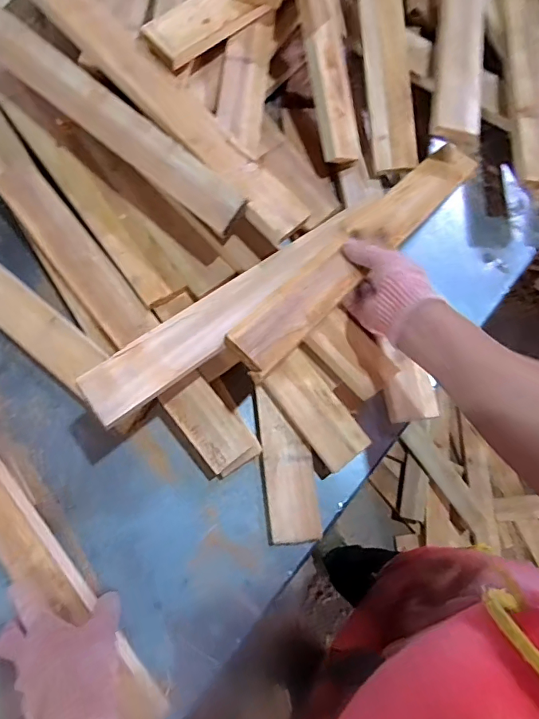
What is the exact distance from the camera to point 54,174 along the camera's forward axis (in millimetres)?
605

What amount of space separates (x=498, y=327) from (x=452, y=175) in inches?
39.64

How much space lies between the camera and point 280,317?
0.488 metres

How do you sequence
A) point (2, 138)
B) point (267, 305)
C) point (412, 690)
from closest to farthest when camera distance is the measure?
point (412, 690)
point (267, 305)
point (2, 138)

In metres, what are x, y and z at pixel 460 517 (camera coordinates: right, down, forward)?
(0.514, 0.426, 1.272)

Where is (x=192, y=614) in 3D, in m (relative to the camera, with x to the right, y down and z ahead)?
(-0.092, 0.300, 0.539)

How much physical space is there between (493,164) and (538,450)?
56.7 centimetres

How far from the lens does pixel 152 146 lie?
1.757 ft

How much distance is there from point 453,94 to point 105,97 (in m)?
0.488

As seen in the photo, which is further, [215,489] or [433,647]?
[215,489]

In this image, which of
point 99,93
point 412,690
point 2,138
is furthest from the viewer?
point 2,138

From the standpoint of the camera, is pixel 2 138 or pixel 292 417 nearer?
pixel 292 417

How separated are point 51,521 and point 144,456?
0.131 metres

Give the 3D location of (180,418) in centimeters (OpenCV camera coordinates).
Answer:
(-11.0, 7.2, 55.3)

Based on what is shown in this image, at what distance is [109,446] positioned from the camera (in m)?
0.576

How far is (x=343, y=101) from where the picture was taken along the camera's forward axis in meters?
0.656

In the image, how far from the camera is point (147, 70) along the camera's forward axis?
55.4 cm

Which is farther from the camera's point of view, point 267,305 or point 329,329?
point 329,329

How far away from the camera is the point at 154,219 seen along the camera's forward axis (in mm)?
593

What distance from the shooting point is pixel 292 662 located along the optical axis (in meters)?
1.249

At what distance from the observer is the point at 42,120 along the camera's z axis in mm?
615

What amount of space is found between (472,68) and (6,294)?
74.4cm

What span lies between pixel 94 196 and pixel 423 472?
1105 millimetres
